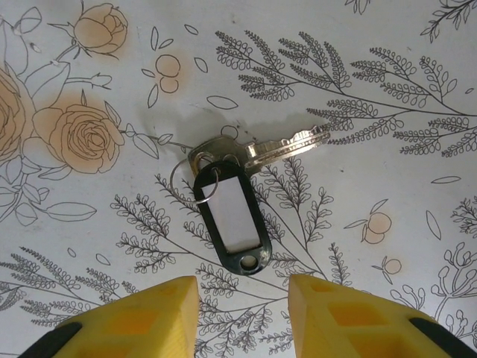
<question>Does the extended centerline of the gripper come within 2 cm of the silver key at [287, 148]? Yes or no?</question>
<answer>no</answer>
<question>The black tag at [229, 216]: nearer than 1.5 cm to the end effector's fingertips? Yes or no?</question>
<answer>no</answer>
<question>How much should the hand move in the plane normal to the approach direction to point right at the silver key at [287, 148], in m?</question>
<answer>Right by 0.016 m; up by 0.036 m.</answer>
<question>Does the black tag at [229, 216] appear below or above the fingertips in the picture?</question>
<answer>Above.</answer>
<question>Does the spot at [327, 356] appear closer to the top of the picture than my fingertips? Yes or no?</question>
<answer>No.</answer>
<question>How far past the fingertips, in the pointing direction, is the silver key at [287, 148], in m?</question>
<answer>Approx. 0.034 m.</answer>
